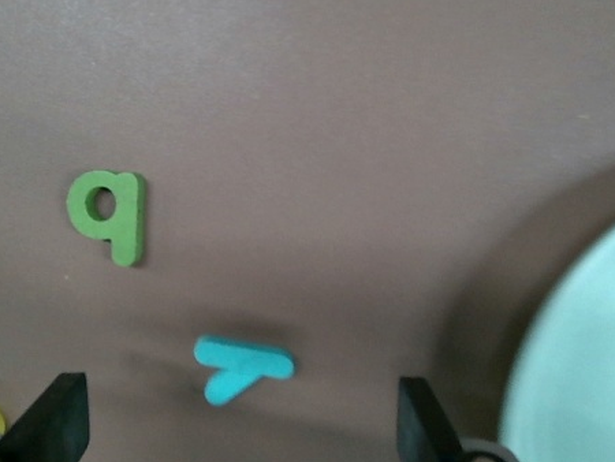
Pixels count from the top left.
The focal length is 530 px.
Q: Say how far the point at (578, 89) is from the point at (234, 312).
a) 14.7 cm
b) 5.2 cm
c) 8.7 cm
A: a
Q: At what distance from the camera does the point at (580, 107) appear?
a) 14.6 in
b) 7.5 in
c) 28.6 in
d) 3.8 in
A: b
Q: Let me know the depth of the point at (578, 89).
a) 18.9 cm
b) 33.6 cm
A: a
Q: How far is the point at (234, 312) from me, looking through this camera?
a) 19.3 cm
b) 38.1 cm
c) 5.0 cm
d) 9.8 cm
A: a
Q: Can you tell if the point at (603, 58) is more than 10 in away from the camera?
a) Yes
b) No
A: b
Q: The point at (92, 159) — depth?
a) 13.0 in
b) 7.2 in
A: b
